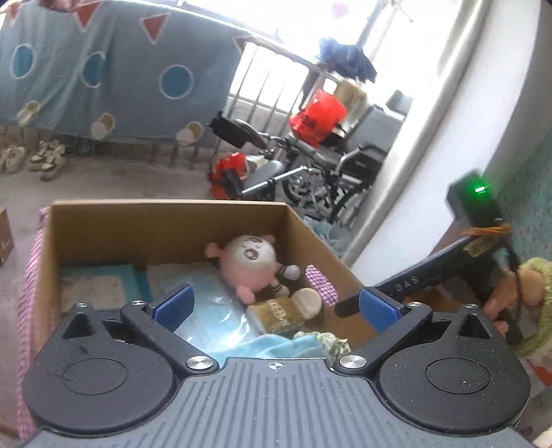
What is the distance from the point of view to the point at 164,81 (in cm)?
124.3

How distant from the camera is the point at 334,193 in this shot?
4.317 ft

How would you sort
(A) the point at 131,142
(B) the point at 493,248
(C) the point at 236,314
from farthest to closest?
(A) the point at 131,142 > (C) the point at 236,314 > (B) the point at 493,248

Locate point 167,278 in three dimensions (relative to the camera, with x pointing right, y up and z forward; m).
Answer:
(-0.153, -0.069, 0.333)

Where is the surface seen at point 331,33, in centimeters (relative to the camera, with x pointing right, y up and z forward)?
(41.6, 153.2, 158.3)

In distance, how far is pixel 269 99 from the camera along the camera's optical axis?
1669 millimetres

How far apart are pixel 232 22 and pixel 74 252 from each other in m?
1.72

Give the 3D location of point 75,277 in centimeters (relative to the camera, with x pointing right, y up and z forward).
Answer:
(-25.2, -6.1, 24.6)

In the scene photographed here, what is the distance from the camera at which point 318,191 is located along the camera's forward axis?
1288mm

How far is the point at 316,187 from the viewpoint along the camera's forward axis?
127.3cm

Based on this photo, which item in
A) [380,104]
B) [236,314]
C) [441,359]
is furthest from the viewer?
[380,104]

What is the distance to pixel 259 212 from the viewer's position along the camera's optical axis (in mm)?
404

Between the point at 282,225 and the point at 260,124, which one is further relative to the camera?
the point at 260,124

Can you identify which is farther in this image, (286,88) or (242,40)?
(286,88)

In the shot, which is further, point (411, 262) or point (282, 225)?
point (411, 262)

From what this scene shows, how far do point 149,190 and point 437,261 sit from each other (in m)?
1.47

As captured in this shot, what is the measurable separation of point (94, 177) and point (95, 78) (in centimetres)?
59.2

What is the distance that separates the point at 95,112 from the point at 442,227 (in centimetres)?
187.8

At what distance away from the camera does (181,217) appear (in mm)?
329

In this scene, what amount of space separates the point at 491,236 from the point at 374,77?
149.0 cm

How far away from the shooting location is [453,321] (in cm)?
7.4

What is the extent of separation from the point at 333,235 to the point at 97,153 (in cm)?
157.4

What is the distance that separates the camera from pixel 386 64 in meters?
1.62
